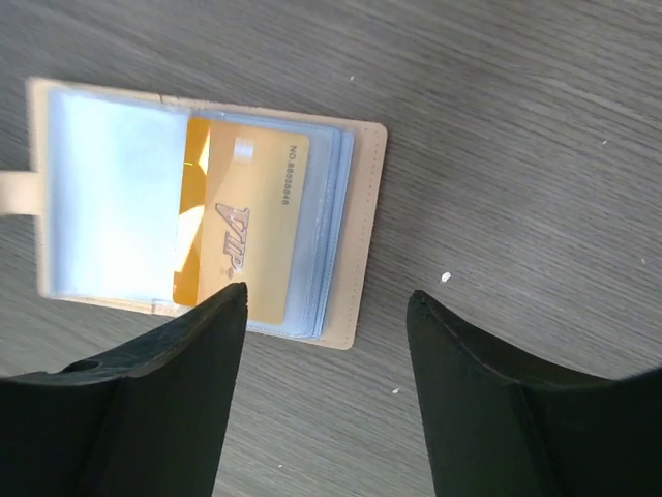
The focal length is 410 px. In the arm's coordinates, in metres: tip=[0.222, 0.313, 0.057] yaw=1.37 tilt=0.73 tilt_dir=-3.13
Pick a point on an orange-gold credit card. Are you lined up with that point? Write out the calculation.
Orange-gold credit card: pixel (240, 216)
Where the gripper would land, going straight down: (340, 275)
Error right in the image ~ -0.044 m
Error up in the image ~ 0.026 m
Image right, in the arm's axes = (cos(yaw), sin(yaw)) = (cos(1.37), sin(1.37)) = (0.199, 0.980)
Image up, in the arm's axes = (-sin(yaw), cos(yaw)) = (-0.980, 0.199)
Move = error right * image right + error up * image up = -0.044 * (0.199, 0.980) + 0.026 * (-0.980, 0.199) = (-0.034, -0.038) m
New position = tip + move = (0.222, 0.313) + (-0.034, -0.038) = (0.188, 0.275) m
Length of the move = sqrt((-0.034)**2 + (-0.038)**2) = 0.051 m
Lined up (within 0.02 m)? 0.051 >= 0.02, so no
